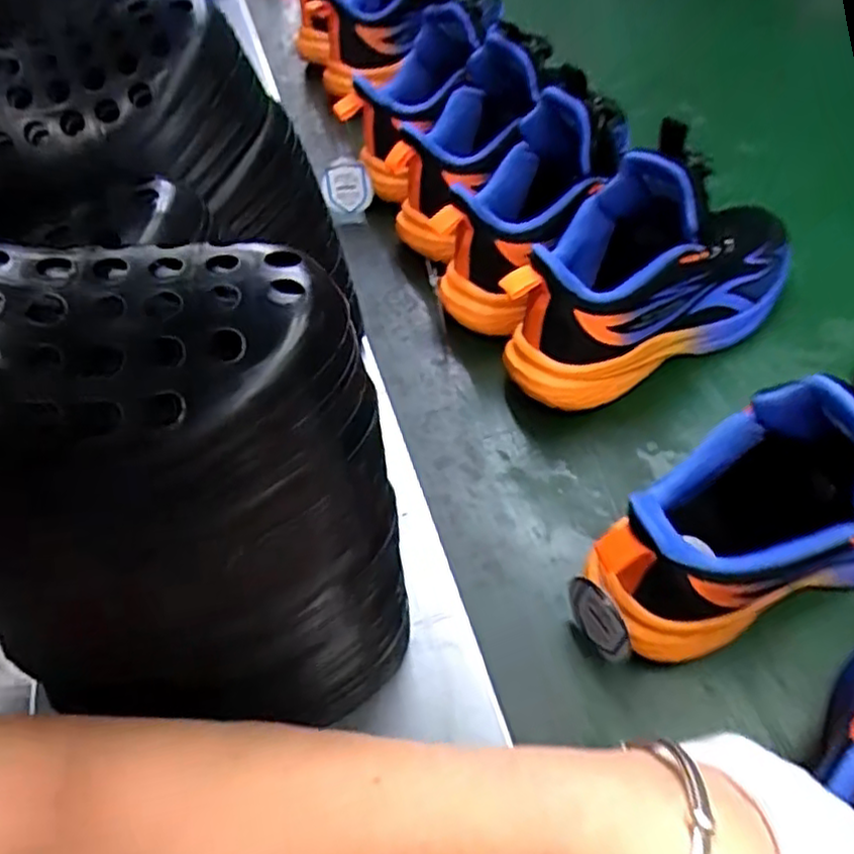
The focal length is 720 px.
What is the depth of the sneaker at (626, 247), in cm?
48.7
